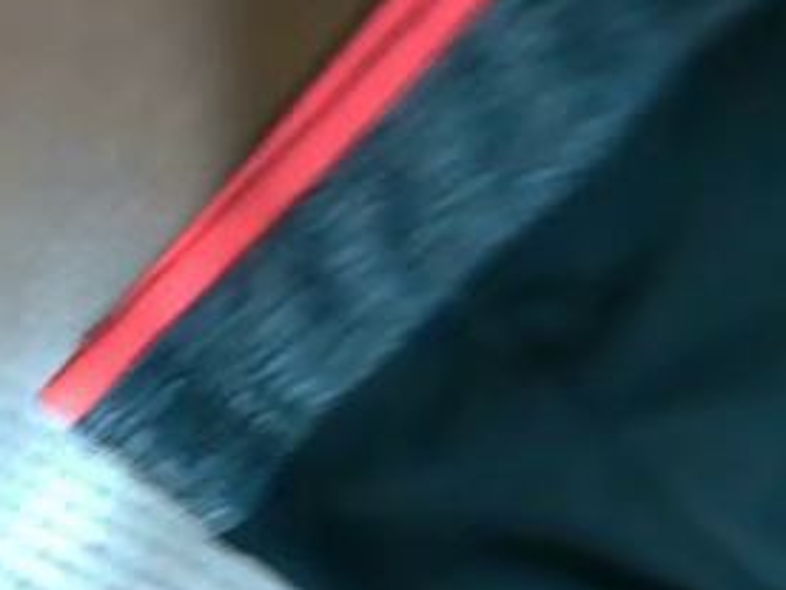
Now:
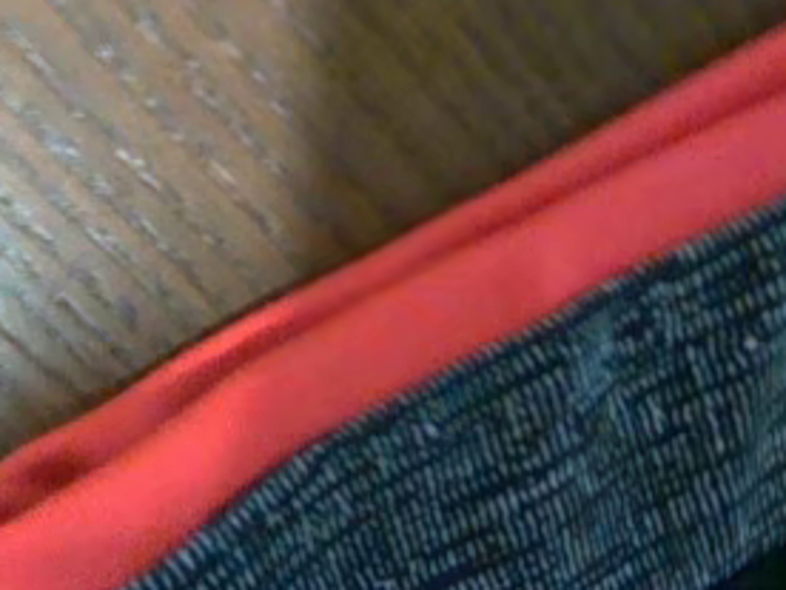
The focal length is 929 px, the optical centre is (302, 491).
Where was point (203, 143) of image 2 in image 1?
[116, 207]
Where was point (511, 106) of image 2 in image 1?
[243, 139]
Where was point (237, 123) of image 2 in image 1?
[127, 193]
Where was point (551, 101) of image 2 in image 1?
[261, 129]
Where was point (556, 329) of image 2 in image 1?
[270, 237]
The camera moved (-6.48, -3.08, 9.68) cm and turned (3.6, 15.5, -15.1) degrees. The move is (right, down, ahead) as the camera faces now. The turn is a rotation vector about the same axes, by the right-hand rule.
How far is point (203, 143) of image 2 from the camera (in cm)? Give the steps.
In image 1: (116, 207)
Lens distortion: small
Corrected for the turn = (116, 207) rotated by (-3.6, -15.5, 15.1) degrees = (-76, 173)
Disparity in x = -76 − 203 = -279 px
Pixels from centre = -76 − 302 = -378 px
Depth = (focal length × move right − pixels from centre × move ahead) / disparity = (929 × (-6.48) − (-378) × 9.68) / (-279) = (-6019.92 − (-3659.04)) / (-279) = -2360.88 / (-279) = 8.5 cm
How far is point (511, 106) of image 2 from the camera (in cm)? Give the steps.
In image 1: (243, 139)
Lens distortion: small
Corrected for the turn = (243, 139) rotated by (-3.6, -15.5, 15.1) degrees = (78, 154)
Disparity in x = 78 − 511 = -433 px
Pixels from centre = 78 − 302 = -224 px
Depth = (focal length × move right − pixels from centre × move ahead) / disparity = (929 × (-6.48) − (-224) × 9.68) / (-433) = (-6019.92 − (-2168.32)) / (-433) = -3851.6 / (-433) = 8.9 cm
